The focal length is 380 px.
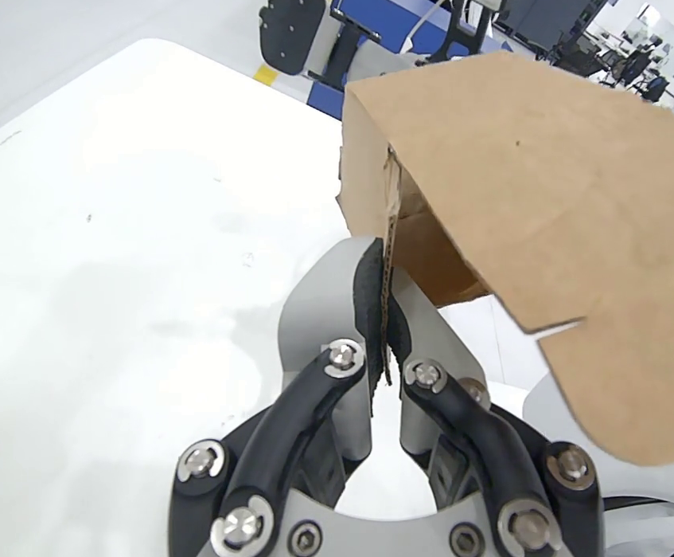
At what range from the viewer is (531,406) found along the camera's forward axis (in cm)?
49.2

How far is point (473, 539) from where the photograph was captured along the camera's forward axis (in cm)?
5.9

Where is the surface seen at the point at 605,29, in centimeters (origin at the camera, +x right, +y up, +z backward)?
(393.0, 367.9, -494.5)

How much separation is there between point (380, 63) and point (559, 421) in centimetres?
43.3

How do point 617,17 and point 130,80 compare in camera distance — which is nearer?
point 130,80

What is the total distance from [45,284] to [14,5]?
2.249 metres

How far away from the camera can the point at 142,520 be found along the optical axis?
292 mm

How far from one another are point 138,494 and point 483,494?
321 millimetres

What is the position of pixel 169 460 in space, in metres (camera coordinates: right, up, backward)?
(-0.136, -0.148, -0.321)

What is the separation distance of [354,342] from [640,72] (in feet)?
22.437

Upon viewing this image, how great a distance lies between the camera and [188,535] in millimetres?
67

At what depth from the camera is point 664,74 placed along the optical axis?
4.662 m

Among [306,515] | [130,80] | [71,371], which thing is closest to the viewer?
[306,515]

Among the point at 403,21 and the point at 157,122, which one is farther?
the point at 403,21

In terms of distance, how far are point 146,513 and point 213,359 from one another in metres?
0.134

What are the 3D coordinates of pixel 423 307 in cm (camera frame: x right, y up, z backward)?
(2.5, -0.9, -10.9)

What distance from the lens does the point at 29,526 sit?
0.877 ft

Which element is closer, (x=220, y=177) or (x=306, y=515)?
(x=306, y=515)

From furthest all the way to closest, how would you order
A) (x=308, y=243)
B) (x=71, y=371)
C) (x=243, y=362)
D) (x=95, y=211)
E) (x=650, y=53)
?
(x=650, y=53)
(x=308, y=243)
(x=95, y=211)
(x=243, y=362)
(x=71, y=371)

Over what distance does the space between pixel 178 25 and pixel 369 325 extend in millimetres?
2670

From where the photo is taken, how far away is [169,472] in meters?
0.317

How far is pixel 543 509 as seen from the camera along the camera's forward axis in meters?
0.058

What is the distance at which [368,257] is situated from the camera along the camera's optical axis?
0.118 meters
